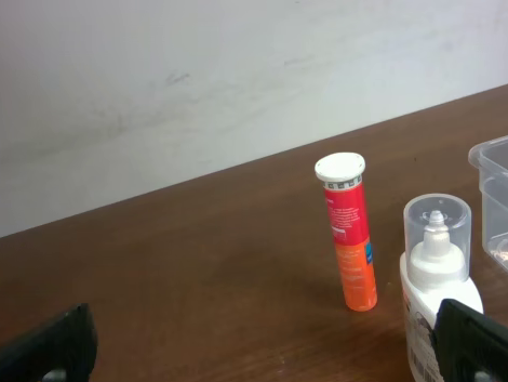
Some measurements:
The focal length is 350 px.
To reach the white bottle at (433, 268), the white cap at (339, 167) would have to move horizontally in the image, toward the right.
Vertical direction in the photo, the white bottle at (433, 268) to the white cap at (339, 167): up.
